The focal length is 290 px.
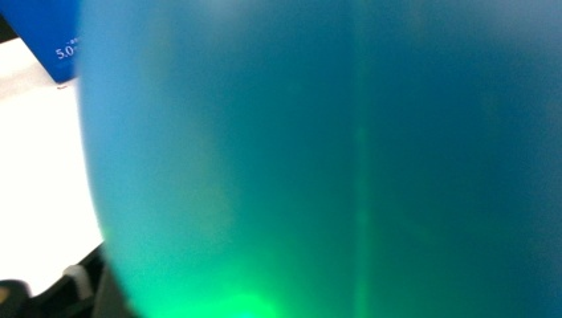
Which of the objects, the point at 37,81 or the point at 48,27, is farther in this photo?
the point at 37,81

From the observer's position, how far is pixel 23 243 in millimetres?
196

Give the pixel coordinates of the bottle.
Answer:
(332, 159)

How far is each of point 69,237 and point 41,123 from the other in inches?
6.49

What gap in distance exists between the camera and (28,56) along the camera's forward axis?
41.1cm

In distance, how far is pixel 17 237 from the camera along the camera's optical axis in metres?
0.199

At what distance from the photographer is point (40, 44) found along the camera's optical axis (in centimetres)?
31.5

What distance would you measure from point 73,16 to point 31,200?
0.220 metres

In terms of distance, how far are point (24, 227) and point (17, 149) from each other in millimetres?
105

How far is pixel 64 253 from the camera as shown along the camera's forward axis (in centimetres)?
18.7

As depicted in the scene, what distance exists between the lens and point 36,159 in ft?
0.833

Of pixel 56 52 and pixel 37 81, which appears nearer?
pixel 56 52

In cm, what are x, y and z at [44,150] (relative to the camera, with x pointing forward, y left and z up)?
(26.2, 21.7, 0.8)

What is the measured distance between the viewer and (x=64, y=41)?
0.326m

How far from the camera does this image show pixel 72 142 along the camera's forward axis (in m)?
0.266

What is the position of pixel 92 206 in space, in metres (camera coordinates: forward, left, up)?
(0.213, 0.140, -0.035)

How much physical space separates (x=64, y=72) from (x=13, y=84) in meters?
0.077
